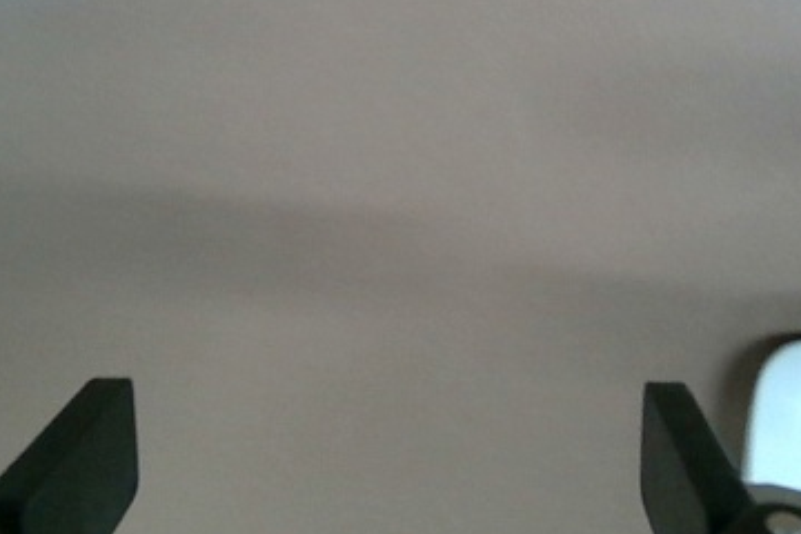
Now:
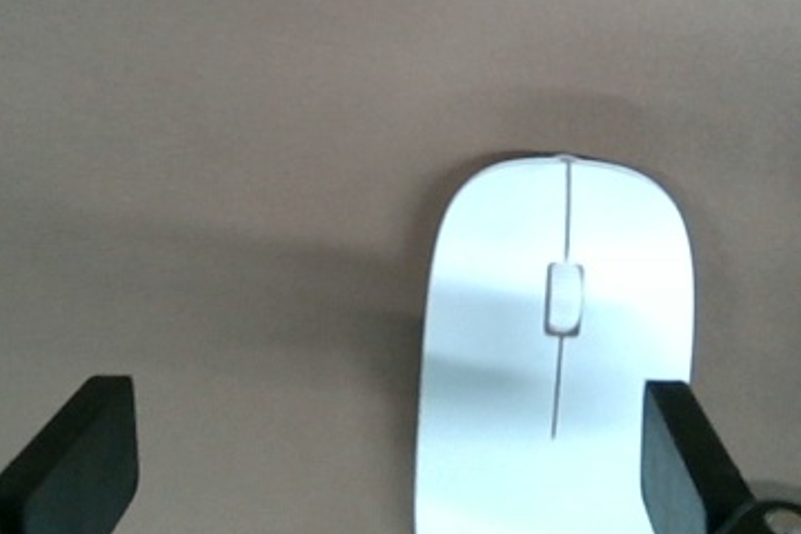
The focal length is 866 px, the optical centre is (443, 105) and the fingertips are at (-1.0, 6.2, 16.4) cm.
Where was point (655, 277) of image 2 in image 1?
out of view
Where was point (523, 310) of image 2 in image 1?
out of view
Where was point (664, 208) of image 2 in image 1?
out of view
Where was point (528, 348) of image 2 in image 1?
out of view
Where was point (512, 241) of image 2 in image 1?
out of view
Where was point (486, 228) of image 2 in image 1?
[788, 389]
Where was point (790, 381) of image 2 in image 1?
out of view
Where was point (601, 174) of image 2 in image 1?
out of view
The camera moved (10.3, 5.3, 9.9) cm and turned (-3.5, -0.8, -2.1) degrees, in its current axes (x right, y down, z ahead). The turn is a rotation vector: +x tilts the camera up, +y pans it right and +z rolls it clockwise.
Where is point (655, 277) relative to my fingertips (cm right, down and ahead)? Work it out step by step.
In image 1: out of view, so can't triangulate
Estimated depth ≈ 17.9 cm
Right of the camera = (x - centre x) * depth / focal length = (655 - 443) * 17.9 / 866 = 4.4 cm
Down from the camera = (y - centre y) * depth / focal length = (277 - 105) * 17.9 / 866 = 3.6 cm
Offset = (right, down, depth) - fingertips = (4.4, 3.6, 17.9) - (-1.0, 6.2, 16.4) = (5.4, -2.6, 1.5) cm
Between the fingers? no
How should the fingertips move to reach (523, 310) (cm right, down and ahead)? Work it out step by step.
In image 1: out of view, so can't triangulate
Estimated depth ≈ 18.0 cm
Right of the camera = (x - centre x) * depth / focal length = (523 - 443) * 18.0 / 866 = 1.7 cm
Down from the camera = (y - centre y) * depth / focal length = (310 - 105) * 18.0 / 866 = 4.3 cm
Offset = (right, down, depth) - fingertips = (1.7, 4.3, 18.0) - (-1.0, 6.2, 16.4) = (2.7, -1.9, 1.6) cm
Between the fingers? no
